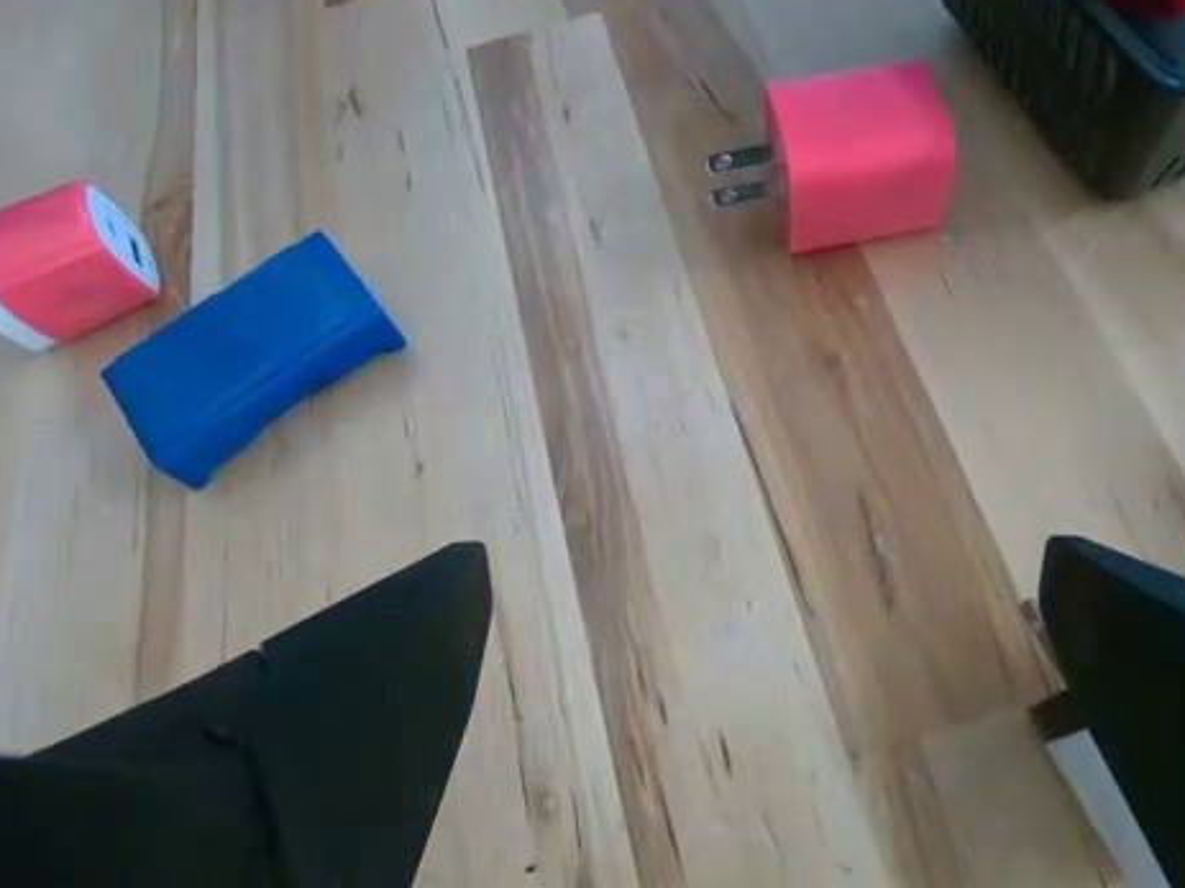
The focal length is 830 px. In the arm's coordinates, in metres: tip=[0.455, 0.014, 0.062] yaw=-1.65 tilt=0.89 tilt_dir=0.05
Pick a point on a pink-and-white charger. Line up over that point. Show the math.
Pink-and-white charger: at (44, 259)
Where the gripper would land: (808, 683)
Error right in the picture ≈ -0.180 m
Error up in the picture ≈ 0.098 m
Picture right, in the arm's axes = (cos(yaw), sin(yaw)) = (cos(-1.65), sin(-1.65)) = (-0.079, -0.997)
Picture up, in the arm's axes = (-sin(yaw), cos(yaw)) = (0.997, -0.079)
Move = error right × picture right + error up × picture up = -0.180 × (-0.079, -0.997) + 0.098 × (0.997, -0.079) = (0.112, 0.172) m
Target = tip + move = (0.455, 0.014) + (0.112, 0.172) = (0.567, 0.186) m
Distance to move = √(0.112² + 0.172²) = 0.205 m
Lined up before the move (within 0.02 m)? 0.205 ≥ 0.02, so no
